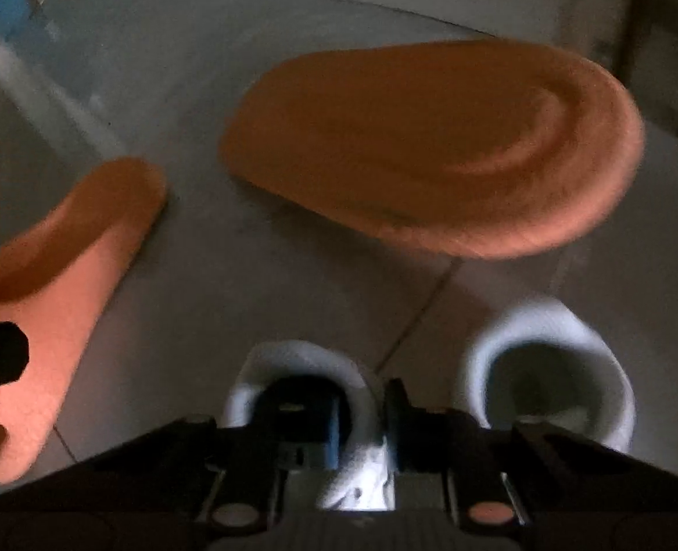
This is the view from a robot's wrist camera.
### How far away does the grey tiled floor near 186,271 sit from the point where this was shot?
about 25.4 centimetres

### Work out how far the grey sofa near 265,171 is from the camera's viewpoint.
not in the image

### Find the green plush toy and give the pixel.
not in this picture

